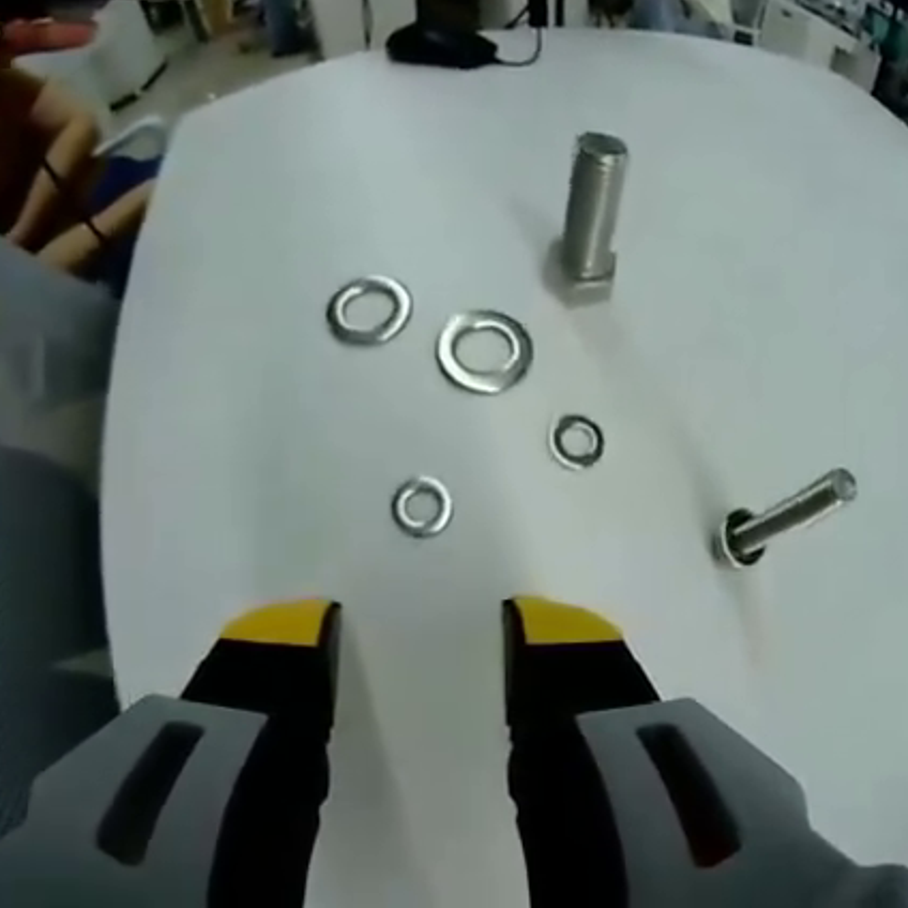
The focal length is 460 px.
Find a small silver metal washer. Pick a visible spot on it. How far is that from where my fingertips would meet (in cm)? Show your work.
Where the fingertips would meet: at (418, 611), depth ~ 12.5 cm
Small silver metal washer: at (422, 485), depth ~ 14.9 cm
Ahead = object depth - fingertip depth = 14.9 - 12.5 = 2.4 cm
Right of the fingertips ~ 0.2 cm
Down from the fingertips ~ -3.5 cm
Distance = sqrt(ahead**2 + right**2 + down**2) = sqrt(2.4**2 + 0.2**2 + (-3.5)**2) = 4.2 cm
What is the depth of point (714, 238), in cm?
18.4
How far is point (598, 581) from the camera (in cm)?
12.4
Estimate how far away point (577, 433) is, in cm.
14.9
